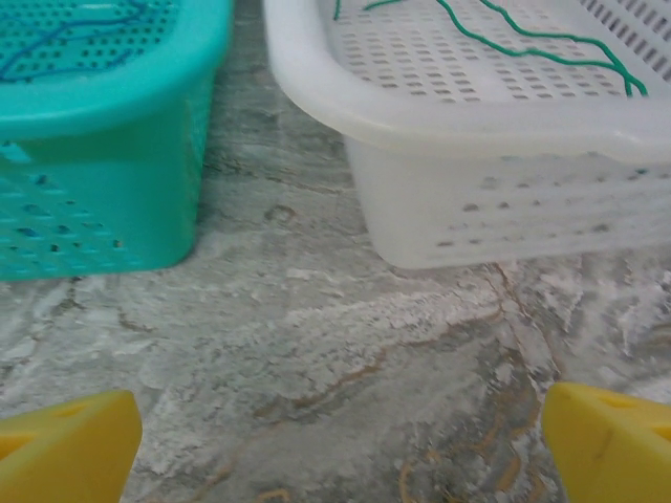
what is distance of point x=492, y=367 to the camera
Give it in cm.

Point x=492, y=367 appears at a camera distance of 15.5cm.

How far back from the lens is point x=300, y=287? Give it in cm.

The camera is separated from point x=300, y=287 by 17.4cm.

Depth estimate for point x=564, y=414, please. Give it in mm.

From the viewpoint of this photo, point x=564, y=414 is 87mm away.

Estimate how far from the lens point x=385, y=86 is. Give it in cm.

From the lens, point x=385, y=86 is about 25.6cm away.

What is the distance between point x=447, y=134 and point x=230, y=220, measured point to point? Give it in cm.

Measured point to point, point x=447, y=134 and point x=230, y=220 are 14.0cm apart.

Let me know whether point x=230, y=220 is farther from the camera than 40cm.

no

